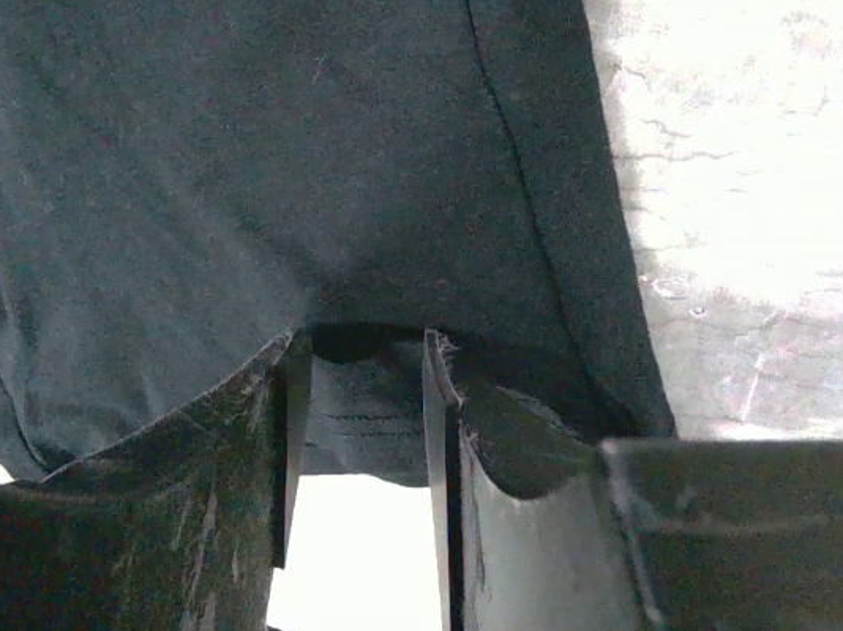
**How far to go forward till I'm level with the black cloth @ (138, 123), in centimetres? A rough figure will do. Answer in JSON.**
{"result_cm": 3}

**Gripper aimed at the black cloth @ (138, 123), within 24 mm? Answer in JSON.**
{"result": false}

